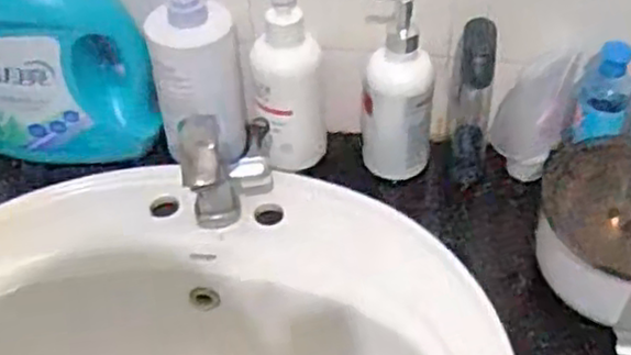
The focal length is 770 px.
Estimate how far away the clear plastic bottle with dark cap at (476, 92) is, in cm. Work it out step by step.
Edge pixels: (482, 16), (462, 188)
True span ≈ 16.8 cm
Span in pixels = sqrt((482 - 462)^2 + (188 - 16)^2) = 173 px
Distance = focal length * true span / span in pixels = 770 * 16.8 / 173 = 74.8 cm
